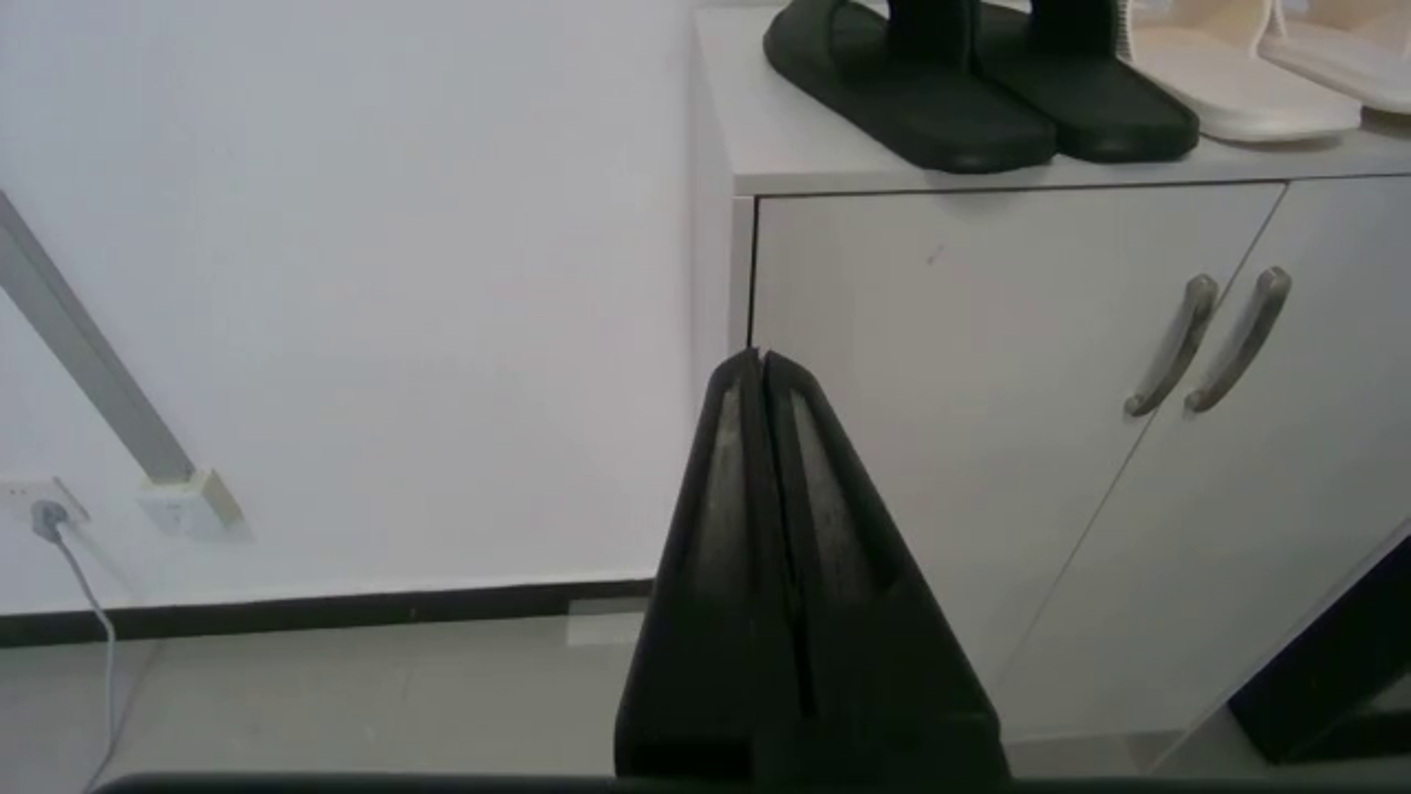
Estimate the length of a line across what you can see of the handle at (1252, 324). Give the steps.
Physical size ≈ 8.4 cm
Opposite edges: (1201, 411), (1284, 271)
Size in pixels = sqrt((1284 - 1201)^2 + (411 - 271)^2) = 163 px
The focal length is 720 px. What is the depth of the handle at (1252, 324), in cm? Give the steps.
Distance = focal length * physical size / size in pixels = 720 * 8.4 / 163 = 37.1 cm
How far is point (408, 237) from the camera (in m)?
0.585
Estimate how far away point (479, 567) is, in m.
0.863
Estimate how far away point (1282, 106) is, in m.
0.305
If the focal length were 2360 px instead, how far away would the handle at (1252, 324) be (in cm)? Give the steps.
Distance = focal length * physical size / size in pixels = 2360 * 8.4 / 163 = 121.6 cm
